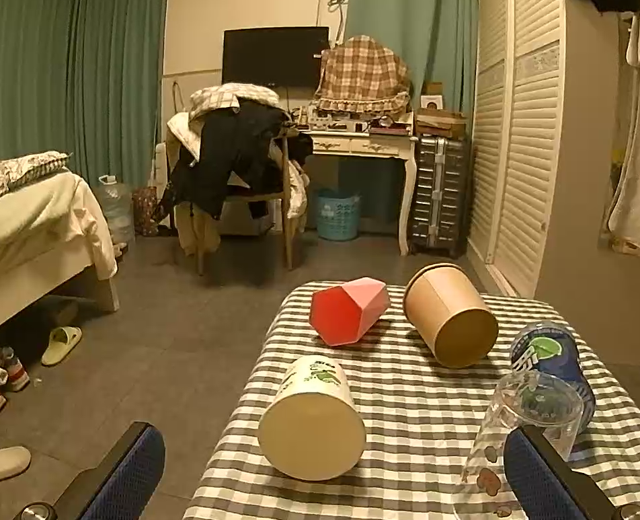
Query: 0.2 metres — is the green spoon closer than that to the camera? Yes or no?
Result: Green spoon not visible.
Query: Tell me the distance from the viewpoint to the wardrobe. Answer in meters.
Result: 1.6
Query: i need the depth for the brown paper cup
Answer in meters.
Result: 0.4
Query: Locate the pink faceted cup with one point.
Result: (349, 310)
